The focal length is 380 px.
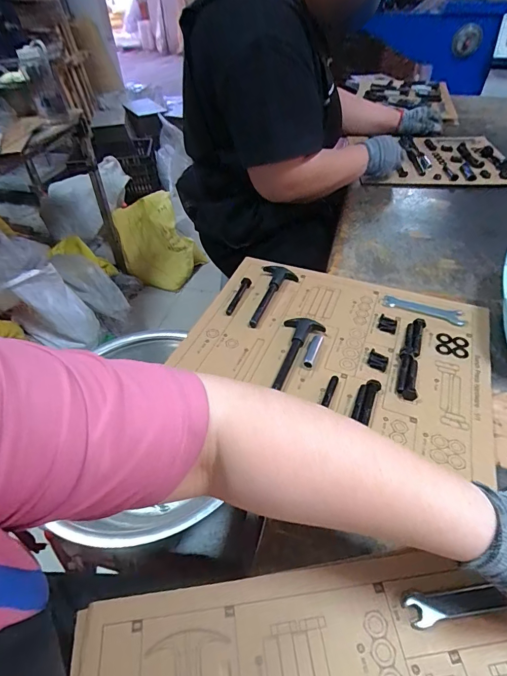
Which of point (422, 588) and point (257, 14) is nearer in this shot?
point (422, 588)

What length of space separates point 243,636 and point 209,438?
0.541 ft

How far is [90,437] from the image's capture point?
18.6cm

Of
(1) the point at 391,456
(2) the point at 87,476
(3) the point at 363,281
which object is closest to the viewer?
(2) the point at 87,476

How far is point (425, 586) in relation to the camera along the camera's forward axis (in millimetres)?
298

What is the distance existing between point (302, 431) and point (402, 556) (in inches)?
6.69

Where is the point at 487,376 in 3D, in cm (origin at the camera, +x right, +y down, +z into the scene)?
(28.9, 4.7, 47.4)

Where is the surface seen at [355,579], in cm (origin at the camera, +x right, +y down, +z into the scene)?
(8.0, 19.0, 30.3)

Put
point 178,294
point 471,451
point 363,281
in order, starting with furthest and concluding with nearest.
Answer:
point 178,294 > point 363,281 > point 471,451

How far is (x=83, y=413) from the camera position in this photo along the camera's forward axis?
7.43 inches

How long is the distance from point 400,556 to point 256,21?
2.620 feet

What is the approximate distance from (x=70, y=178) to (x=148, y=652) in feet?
8.15

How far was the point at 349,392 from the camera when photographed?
453 millimetres

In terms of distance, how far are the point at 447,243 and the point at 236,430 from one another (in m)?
0.65

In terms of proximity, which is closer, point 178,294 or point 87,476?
point 87,476

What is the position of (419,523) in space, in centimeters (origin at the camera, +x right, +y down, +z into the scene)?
(9.9, 11.0, 22.8)

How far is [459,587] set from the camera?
0.977ft

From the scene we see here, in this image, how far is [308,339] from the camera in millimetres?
512

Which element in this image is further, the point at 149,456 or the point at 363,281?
the point at 363,281

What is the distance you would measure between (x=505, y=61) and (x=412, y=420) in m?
2.46

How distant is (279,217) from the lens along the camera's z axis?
850mm

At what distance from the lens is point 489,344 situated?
512 millimetres

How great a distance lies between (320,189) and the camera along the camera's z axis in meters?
0.77
